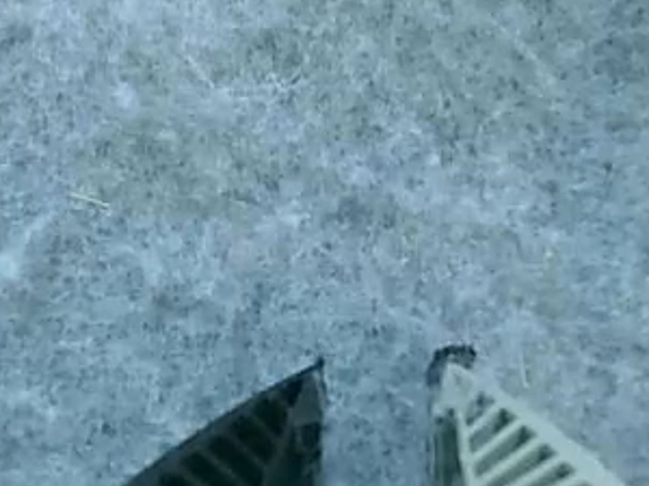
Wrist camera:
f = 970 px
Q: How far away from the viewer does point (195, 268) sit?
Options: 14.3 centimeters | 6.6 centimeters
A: 14.3 centimeters
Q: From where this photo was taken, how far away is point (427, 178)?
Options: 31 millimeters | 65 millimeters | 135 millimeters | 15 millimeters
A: 135 millimeters
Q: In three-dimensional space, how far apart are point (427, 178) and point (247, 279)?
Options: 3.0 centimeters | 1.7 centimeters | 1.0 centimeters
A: 3.0 centimeters
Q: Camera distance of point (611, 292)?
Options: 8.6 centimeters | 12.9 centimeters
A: 12.9 centimeters
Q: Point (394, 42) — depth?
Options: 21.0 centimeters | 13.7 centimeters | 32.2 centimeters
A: 13.7 centimeters
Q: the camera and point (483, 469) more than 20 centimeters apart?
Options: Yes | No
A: No
